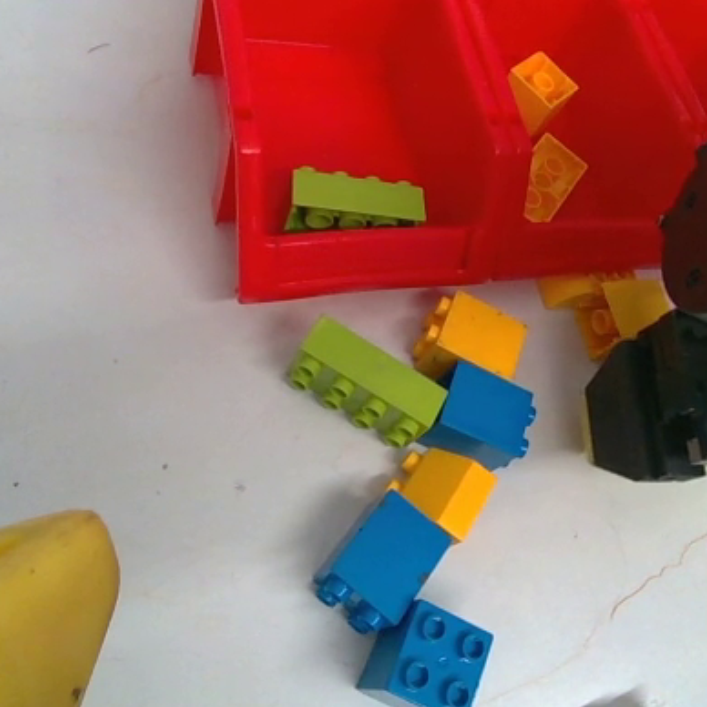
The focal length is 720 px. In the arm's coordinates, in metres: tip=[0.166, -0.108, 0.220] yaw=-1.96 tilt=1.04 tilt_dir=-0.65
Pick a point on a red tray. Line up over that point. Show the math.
Red tray: at (350, 268)
Spot straight below the gripper: (241, 646)
Gap right in the picture ≈ 0.020 m
Gap up in the picture ≈ 0.144 m
Picture right, in the arm's axes = (cos(yaw), sin(yaw)) = (cos(-1.96), sin(-1.96)) = (-0.379, -0.925)
Picture up, in the arm's axes = (-sin(yaw), cos(yaw)) = (0.925, -0.379)
Move = gap right · picture right + gap up · picture up = 0.020 · (-0.379, -0.925) + 0.144 · (0.925, -0.379) = (0.126, -0.073) m
Target = tip + move = (0.166, -0.108) + (0.126, -0.073) = (0.292, -0.181) m
Length of the move = √(0.126² + (-0.073)²) = 0.146 m
Lined up before the move (within 0.02 m)? 0.146 ≥ 0.02, so no
